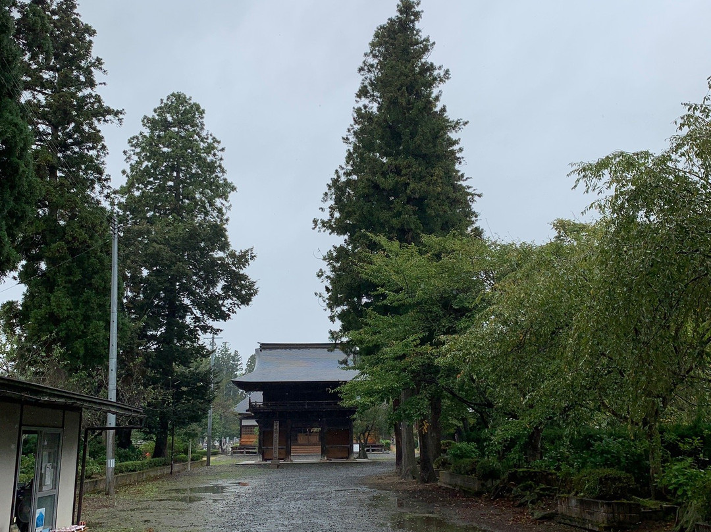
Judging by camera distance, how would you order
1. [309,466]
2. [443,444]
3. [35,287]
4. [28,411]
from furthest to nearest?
[309,466], [443,444], [35,287], [28,411]

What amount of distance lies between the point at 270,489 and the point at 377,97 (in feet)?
49.7

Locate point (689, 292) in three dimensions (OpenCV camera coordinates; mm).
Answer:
(3460, 276, 6039)

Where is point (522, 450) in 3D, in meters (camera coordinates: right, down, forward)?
(4.18, 4.62, 14.60)

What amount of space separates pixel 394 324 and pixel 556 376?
23.9 ft

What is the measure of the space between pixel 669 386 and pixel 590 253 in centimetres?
194

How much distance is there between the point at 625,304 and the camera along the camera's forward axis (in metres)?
6.20

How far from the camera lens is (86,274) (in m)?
20.0

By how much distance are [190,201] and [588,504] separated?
26216 millimetres

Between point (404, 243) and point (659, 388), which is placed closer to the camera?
point (659, 388)

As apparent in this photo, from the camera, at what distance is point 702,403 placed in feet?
25.4

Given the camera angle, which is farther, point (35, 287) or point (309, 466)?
point (309, 466)

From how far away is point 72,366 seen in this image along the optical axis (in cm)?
1936

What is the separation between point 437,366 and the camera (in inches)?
618

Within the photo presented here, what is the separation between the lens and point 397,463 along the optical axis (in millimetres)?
23859

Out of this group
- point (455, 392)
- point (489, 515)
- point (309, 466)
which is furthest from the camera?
point (309, 466)

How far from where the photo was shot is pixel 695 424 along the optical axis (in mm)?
10055

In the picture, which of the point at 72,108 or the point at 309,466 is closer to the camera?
the point at 72,108

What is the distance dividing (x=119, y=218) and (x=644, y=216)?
2611 cm

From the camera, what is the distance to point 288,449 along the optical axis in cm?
3762

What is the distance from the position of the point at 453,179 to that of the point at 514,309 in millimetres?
13936

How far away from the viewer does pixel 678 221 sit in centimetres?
581

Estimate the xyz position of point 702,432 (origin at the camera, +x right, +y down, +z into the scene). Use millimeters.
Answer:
(5921, 2840, 9961)
